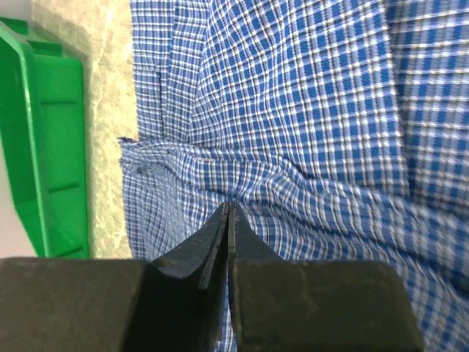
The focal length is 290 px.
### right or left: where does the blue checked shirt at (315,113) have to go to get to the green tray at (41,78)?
left

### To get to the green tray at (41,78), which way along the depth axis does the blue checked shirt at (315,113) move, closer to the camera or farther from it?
farther

